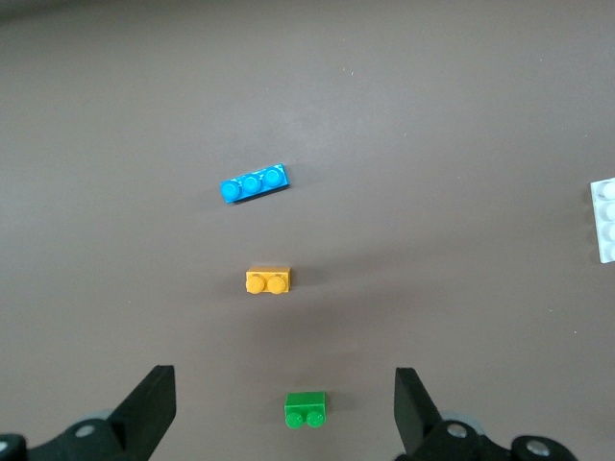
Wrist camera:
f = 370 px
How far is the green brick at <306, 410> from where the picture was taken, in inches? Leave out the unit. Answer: 22.6
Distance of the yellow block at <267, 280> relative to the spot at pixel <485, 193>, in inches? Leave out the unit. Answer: 14.0
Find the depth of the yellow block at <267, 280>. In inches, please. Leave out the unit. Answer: 21.6
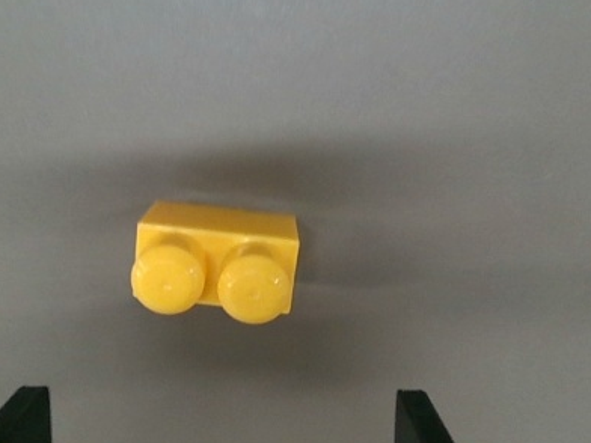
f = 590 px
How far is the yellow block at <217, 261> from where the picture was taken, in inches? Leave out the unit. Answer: 8.8
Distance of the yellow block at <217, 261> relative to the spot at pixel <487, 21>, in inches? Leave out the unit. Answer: 5.8
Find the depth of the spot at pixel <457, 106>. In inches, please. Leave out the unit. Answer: 9.8
